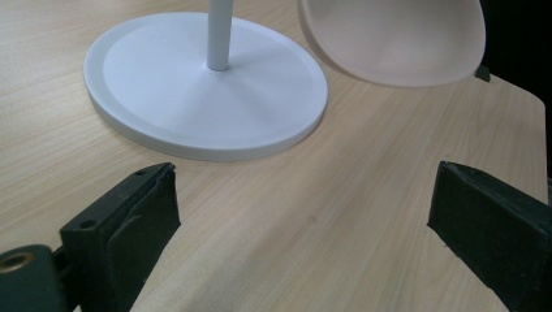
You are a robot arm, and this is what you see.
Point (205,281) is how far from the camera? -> approximately 147 millimetres
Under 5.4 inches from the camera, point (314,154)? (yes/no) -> no
